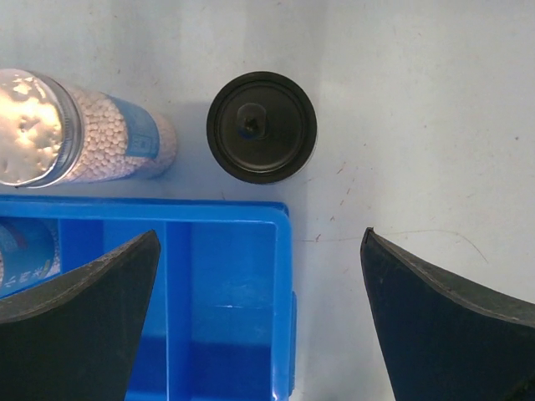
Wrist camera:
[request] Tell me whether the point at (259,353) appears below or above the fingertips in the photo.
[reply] below
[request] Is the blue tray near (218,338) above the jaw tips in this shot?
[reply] no
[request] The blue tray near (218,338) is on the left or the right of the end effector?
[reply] left
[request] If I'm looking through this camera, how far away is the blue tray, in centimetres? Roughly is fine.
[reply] 32 cm
